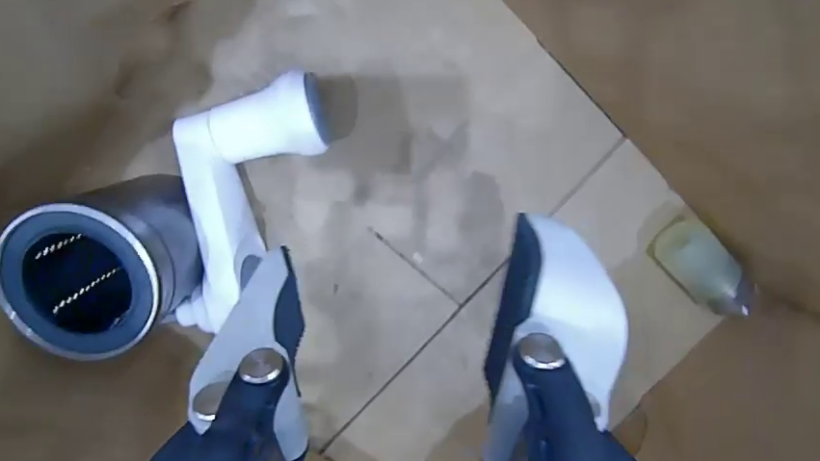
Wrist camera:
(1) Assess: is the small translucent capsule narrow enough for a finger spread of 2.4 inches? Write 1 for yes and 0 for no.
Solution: 1
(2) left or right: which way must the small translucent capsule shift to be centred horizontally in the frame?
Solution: left
